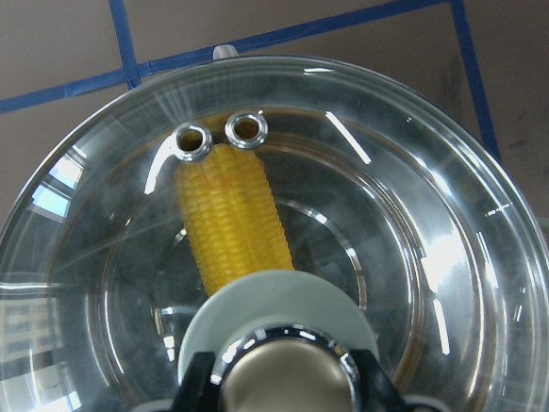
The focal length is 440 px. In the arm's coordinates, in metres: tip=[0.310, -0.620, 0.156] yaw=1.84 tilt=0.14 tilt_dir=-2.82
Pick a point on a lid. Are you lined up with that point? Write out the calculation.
Lid: pixel (396, 210)
Where the gripper would land: (282, 374)
Error right in the picture ≈ 0.062 m
Error up in the picture ≈ 0.062 m
Picture right, in the arm's axes = (cos(yaw), sin(yaw)) = (cos(1.84), sin(1.84)) = (-0.266, 0.964)
Picture up, in the arm's axes = (-sin(yaw), cos(yaw)) = (-0.964, -0.266)
Move = error right · picture right + error up · picture up = 0.062 · (-0.266, 0.964) + 0.062 · (-0.964, -0.266) = (-0.076, 0.043) m
New position = tip + move = (0.310, -0.620) + (-0.076, 0.043) = (0.234, -0.577) m
Length of the move = √((-0.076)² + 0.043²) = 0.087 m
Lined up (within 0.02 m)? 0.087 ≥ 0.02, so no
